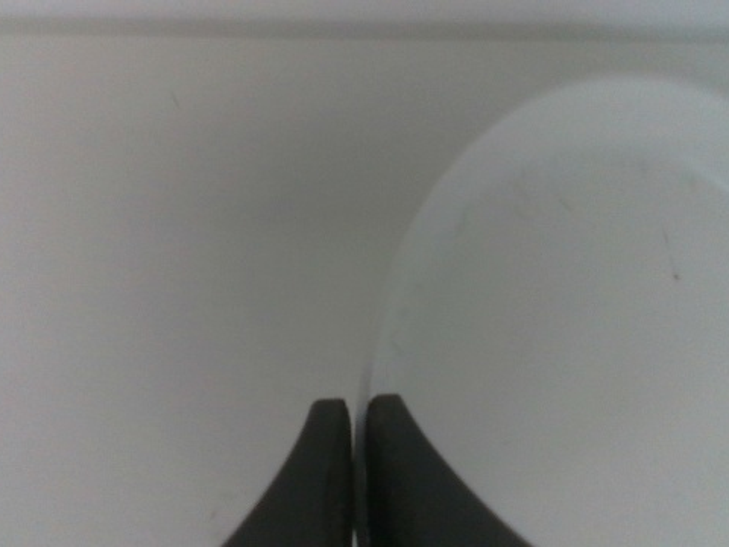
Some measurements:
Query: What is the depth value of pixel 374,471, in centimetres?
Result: 10.0
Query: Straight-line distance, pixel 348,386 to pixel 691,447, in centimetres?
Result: 9.0
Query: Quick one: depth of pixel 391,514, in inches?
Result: 3.4
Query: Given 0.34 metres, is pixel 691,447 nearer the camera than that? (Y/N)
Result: Y
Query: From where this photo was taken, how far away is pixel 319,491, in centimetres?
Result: 8.5
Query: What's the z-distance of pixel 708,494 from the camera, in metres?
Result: 0.170
